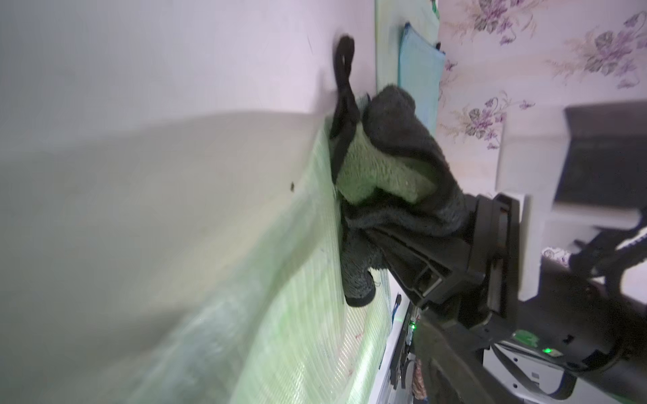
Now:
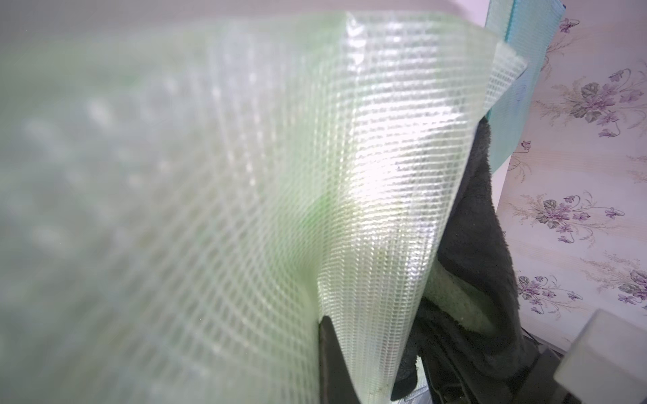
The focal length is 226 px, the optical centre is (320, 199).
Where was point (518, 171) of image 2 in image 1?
hidden
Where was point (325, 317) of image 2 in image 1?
moved
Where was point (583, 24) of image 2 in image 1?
[463, 64]
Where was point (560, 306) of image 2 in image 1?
hidden
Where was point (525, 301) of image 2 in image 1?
hidden
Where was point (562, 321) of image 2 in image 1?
hidden
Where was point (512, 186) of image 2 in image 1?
hidden
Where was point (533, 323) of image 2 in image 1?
hidden
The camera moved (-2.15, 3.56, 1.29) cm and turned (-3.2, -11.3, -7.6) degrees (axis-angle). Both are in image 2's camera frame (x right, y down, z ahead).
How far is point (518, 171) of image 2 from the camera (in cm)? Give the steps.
In image 1: hidden, so can't triangulate
Depth by eye: about 56.7 cm
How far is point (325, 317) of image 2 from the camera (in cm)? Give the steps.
In image 1: it moved, so can't triangulate
Depth by eye: about 8.7 cm
